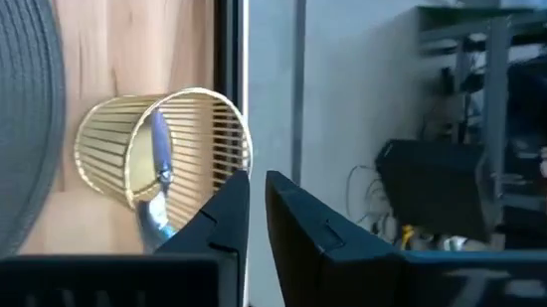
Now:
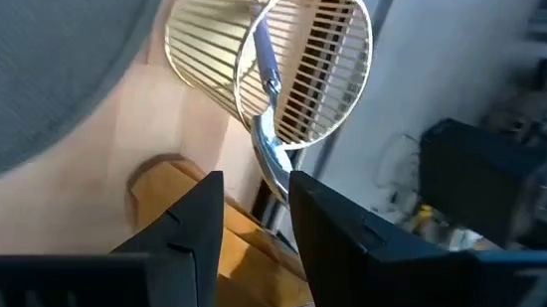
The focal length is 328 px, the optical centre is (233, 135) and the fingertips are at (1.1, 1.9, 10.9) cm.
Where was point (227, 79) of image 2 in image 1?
[120, 180]
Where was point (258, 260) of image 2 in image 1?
out of view
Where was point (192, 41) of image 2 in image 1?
[99, 154]
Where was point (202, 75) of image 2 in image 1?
[109, 183]
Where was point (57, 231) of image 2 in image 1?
out of view
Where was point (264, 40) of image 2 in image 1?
[158, 139]
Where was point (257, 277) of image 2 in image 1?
out of view
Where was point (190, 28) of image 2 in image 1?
[96, 142]
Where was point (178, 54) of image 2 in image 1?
[91, 169]
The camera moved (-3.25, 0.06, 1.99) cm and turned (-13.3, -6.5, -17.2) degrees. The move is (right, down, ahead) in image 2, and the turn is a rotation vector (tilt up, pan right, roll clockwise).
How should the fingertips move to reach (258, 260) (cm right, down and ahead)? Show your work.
In image 1: out of view, so can't triangulate
Depth by eye ≈ 16.5 cm
Right of the camera = (x - centre x) * depth / focal length = (258 - 233) * 16.5 / 328 = 1.3 cm
Down from the camera = (y - centre y) * depth / focal length = (260 - 135) * 16.5 / 328 = 6.3 cm
Offset = (right, down, depth) - fingertips = (1.3, 6.3, 16.5) - (1.1, 1.9, 10.9) = (0.2, 4.4, 5.6) cm
Is that point where the fingertips would close? no
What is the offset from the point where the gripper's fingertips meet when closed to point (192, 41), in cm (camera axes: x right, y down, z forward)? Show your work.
In image 1: (99, 154)
Lens distortion: small
Corrected for the turn = (99, 154) rotated by (13.3, 6.5, 17.2) degrees = (149, 44)
Shift in x = 149 - 192 = -43 px
Pixels from centre = 149 - 233 = -84 px
Depth = (focal length * move right - pixels from centre * move ahead) / shift = (328 * (-3.25) - (-84) * 1.99) / (-43) = (-1066 - (-167.16)) / (-43) = -898.84 / (-43) = 20.9 cm
Right of the camera = (x - centre x) * depth / focal length = (192 - 233) * 20.9 / 328 = -2.6 cm
Down from the camera = (y - centre y) * depth / focal length = (41 - 135) * 20.9 / 328 = -6.0 cm
Offset = (right, down, depth) - fingertips = (-2.6, -6.0, 20.9) - (1.1, 1.9, 10.9) = (-3.7, -7.9, 10.0) cm
Is that point where the fingertips would close? no
